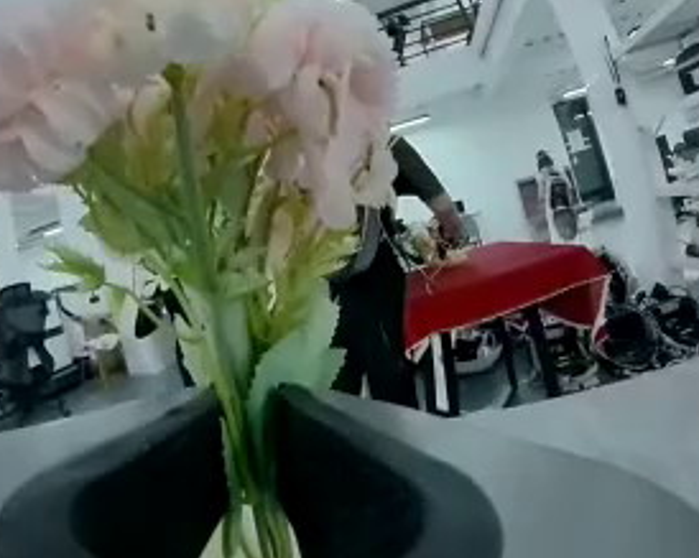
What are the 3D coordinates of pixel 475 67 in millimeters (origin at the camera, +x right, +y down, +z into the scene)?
(1675, -2527, 4342)

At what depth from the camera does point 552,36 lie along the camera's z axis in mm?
3997

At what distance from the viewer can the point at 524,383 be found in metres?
2.021

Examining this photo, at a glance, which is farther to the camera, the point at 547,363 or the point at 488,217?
the point at 488,217

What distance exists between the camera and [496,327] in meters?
2.464

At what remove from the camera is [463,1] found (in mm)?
4426

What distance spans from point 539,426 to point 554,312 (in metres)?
1.335

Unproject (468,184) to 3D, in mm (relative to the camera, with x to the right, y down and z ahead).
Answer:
(1715, -1286, 5411)

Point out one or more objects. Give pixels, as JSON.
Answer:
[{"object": "green stems", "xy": [256, 436]}, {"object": "blooms", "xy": [169, 67]}]

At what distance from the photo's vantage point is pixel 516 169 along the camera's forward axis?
5.307 meters

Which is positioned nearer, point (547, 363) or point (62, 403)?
point (547, 363)

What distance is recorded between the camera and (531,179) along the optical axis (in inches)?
208.94

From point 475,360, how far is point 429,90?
3.553 meters

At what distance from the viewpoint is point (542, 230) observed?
17.646 feet

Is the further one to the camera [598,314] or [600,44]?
[600,44]

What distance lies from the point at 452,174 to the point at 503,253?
413.3 cm

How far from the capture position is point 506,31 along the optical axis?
10.578 ft

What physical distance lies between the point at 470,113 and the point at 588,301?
183.56 inches
